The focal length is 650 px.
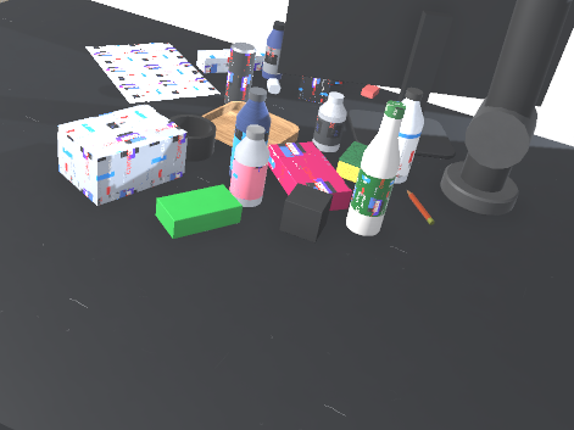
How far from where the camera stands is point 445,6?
126.0cm

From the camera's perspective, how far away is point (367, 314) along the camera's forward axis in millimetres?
943

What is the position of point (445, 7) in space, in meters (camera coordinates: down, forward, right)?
(-0.406, 1.262, 0.310)

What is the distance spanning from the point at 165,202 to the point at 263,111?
9.17 inches

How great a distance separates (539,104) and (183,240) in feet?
2.795

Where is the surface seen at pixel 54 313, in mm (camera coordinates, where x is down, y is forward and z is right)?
(127, 849, -300)

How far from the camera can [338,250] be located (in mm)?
1055

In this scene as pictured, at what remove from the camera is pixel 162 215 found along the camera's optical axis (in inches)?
40.35

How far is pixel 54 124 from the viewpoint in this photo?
122.9 centimetres

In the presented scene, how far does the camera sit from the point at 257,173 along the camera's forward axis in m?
1.076

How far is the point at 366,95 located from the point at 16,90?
78.0 centimetres

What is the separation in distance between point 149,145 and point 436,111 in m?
0.787

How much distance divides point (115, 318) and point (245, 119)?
0.414 metres

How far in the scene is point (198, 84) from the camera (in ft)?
4.827

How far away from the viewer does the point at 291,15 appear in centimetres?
125.2

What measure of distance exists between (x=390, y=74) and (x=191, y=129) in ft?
1.392

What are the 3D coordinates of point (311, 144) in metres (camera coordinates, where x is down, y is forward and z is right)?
(-0.136, 1.247, 0.047)

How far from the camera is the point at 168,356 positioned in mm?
823
